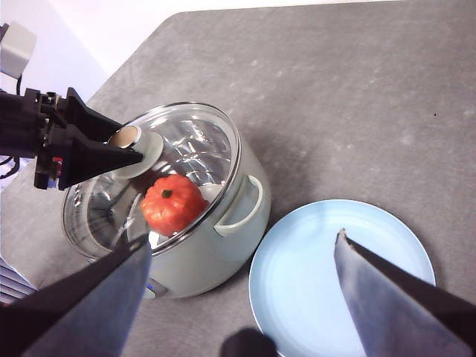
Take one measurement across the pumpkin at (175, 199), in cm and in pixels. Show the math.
Real span ≈ 7.5 cm
Edge pixels: (148, 223), (194, 183)
Span in the image = √((194 − 148)² + (223 − 183)²) = 61 px
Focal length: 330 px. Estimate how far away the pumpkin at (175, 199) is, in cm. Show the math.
Depth = focal length × real span / span in the image = 330 × 7.5 / 61 = 40.6 cm
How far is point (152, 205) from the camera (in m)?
0.416
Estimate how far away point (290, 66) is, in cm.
65.9
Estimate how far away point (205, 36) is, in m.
0.860
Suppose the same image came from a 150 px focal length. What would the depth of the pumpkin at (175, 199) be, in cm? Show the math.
Depth = focal length × real span / span in the image = 150 × 7.5 / 61 = 18.4 cm
